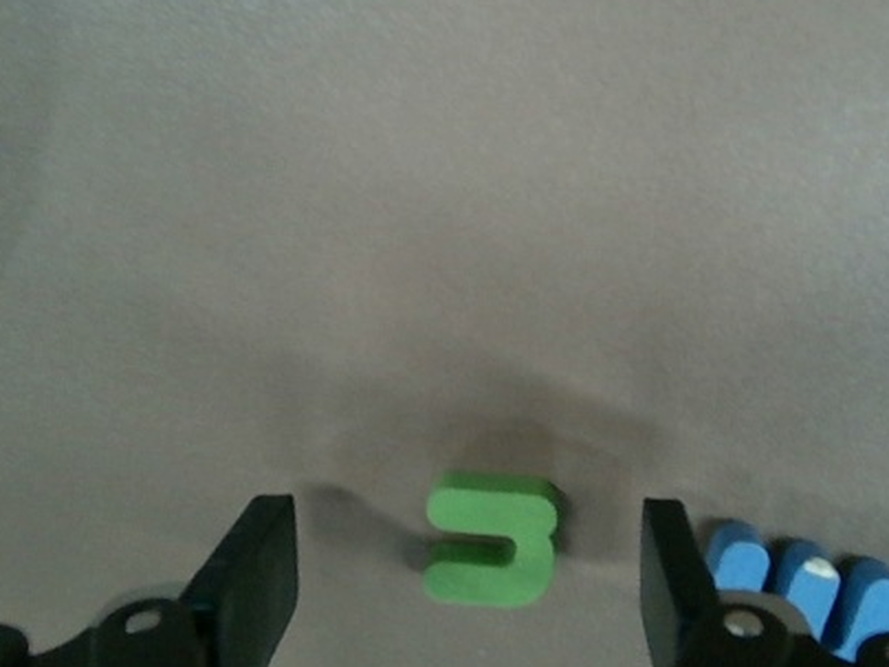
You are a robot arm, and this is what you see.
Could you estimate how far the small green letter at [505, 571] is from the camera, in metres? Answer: 0.158m or so.
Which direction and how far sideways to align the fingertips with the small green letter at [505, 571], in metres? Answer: From here, 0.008m right.
